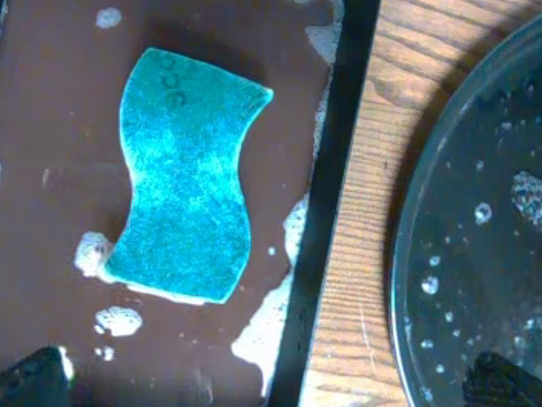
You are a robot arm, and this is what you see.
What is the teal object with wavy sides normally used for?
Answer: Scrubbing and cleaning
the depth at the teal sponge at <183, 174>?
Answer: 24.7 cm
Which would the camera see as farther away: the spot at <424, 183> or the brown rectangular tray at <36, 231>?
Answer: The spot at <424, 183>
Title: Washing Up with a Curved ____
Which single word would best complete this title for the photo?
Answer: Sponge
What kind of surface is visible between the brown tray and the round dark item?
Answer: The visible surface is light brown with a wood grain pattern.
